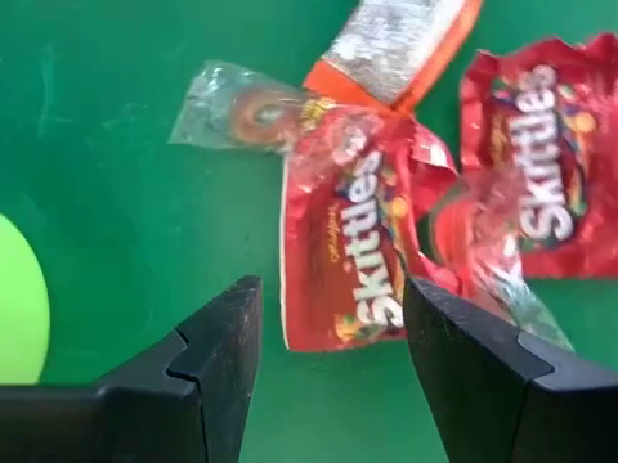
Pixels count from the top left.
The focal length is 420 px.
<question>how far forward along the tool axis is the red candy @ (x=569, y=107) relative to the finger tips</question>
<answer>approximately 4.1 cm</answer>
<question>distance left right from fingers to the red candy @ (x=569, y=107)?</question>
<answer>right 7.4 cm</answer>
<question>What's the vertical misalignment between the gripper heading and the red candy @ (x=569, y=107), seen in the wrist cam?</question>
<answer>up 4.6 cm</answer>
